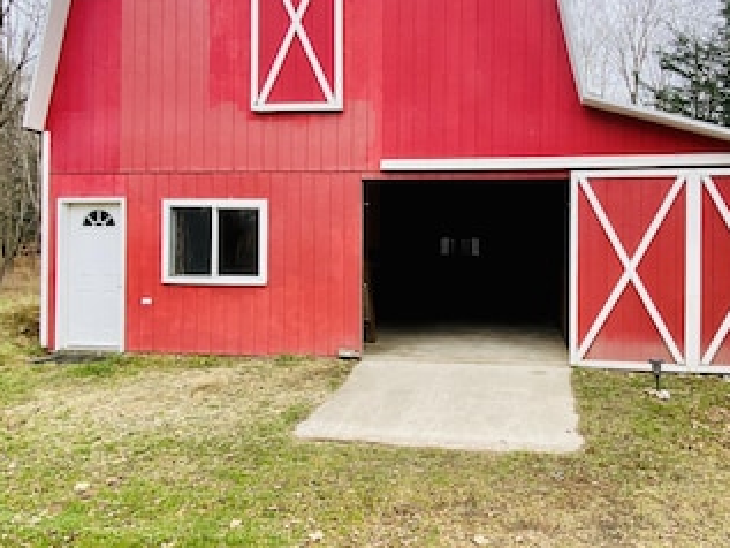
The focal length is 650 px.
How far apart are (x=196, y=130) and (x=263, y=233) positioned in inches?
63.3

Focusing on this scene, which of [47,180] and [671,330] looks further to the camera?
[47,180]

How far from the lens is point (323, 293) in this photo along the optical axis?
837 cm

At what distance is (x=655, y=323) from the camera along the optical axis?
727cm

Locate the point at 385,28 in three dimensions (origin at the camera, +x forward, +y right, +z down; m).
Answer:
(8.03, 0.30, -3.05)

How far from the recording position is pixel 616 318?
741 centimetres

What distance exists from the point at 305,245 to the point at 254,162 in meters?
1.25

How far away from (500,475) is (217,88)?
6.27 m

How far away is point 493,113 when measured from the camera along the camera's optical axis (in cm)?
767

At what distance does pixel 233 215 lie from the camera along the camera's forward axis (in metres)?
8.71

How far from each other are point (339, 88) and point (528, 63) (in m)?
2.36

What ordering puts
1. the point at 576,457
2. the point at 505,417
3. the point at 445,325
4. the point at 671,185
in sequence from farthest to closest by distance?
the point at 445,325 > the point at 671,185 > the point at 505,417 > the point at 576,457

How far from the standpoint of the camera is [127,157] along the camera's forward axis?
899cm

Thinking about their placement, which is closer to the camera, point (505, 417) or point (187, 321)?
point (505, 417)

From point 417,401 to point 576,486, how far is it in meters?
2.31

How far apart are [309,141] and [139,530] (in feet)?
17.9

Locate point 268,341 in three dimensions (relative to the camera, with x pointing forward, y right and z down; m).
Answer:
(8.60, -1.17, 0.85)

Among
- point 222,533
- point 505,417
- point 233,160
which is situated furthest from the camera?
point 233,160

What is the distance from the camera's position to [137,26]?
29.1 ft

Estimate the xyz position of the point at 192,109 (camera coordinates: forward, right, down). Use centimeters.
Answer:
(874, -215, -214)

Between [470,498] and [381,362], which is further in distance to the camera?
[381,362]

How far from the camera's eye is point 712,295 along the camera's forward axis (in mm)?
7081

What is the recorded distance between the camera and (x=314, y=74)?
826cm
